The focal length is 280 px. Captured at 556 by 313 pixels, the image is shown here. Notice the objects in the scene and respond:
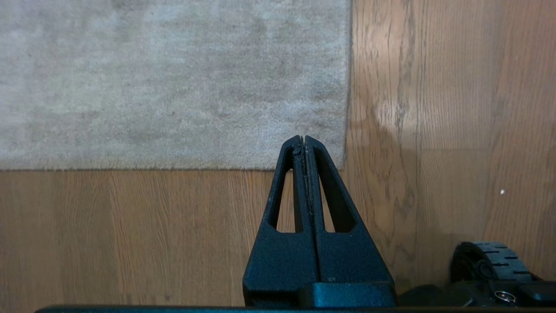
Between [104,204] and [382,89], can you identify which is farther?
[104,204]

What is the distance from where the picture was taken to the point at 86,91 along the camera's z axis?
0.566 metres

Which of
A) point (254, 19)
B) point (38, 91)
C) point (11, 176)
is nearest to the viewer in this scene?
point (254, 19)

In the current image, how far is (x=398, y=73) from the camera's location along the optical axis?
531mm

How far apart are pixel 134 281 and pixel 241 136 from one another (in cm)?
41.4

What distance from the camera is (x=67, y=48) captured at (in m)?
0.555

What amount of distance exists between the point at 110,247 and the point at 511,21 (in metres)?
0.926

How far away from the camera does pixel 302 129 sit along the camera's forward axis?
53.4 centimetres

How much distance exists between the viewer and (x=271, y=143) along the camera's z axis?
1.788 feet

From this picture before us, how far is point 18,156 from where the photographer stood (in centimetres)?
59.4

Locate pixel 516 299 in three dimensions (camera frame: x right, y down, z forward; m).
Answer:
(0.311, 0.180, 0.362)

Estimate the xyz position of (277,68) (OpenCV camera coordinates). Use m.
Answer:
(0.000, -0.179, 0.536)

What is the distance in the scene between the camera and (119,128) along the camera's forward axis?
0.573 meters

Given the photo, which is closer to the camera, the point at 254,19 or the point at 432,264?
the point at 254,19

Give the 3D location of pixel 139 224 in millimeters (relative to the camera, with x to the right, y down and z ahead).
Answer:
(-301, 136, 607)

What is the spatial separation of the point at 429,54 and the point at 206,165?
0.480 metres

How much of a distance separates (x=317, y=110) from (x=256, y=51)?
0.162m

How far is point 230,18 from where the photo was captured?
530mm

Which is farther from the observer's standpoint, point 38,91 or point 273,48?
point 38,91

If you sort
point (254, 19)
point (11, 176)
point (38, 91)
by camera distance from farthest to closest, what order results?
point (11, 176), point (38, 91), point (254, 19)

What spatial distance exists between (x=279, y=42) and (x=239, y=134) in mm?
190

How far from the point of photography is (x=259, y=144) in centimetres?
54.9

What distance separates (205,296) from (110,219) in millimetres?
269
